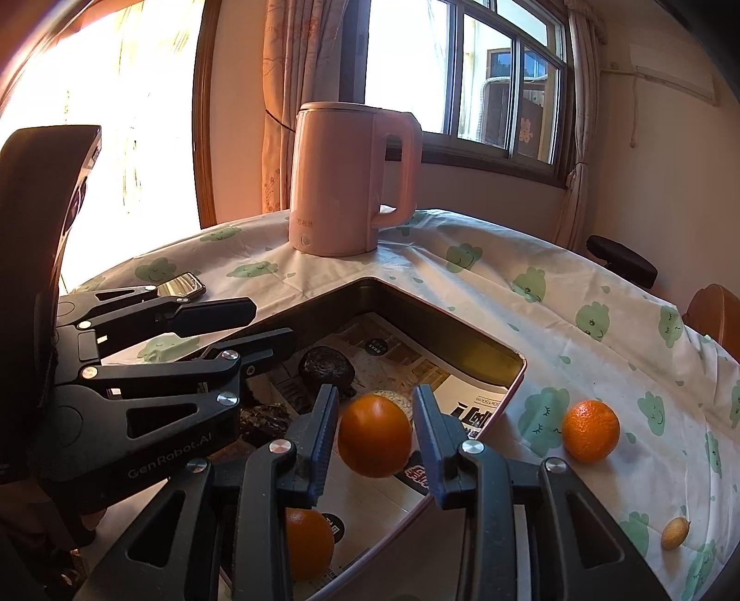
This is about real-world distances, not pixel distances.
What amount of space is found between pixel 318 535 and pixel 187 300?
0.136m

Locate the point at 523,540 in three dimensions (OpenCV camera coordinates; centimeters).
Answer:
(8.2, 12.2, 10.3)

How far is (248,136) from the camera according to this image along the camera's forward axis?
2.500 feet

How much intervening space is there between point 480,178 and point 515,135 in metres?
0.472

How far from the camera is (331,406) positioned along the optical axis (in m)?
0.102

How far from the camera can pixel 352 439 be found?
4.01 inches

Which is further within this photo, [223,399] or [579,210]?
[579,210]

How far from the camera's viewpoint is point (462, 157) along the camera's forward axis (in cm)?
120.1

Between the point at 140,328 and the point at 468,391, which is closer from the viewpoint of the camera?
the point at 140,328

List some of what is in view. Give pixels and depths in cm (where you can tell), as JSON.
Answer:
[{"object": "orange", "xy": [375, 437], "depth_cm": 9.9}, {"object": "small yellow fruit", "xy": [675, 532]}]

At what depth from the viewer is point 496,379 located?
189 mm

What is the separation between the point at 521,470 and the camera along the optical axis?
0.219 feet

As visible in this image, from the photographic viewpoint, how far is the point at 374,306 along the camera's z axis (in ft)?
0.826

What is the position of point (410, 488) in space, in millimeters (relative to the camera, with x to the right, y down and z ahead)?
(20, 92, 134)

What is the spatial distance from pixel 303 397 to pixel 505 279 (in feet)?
0.893

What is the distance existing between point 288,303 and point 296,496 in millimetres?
230

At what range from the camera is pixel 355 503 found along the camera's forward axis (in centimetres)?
12.7

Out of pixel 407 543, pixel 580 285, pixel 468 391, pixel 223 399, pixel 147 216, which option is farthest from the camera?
pixel 147 216
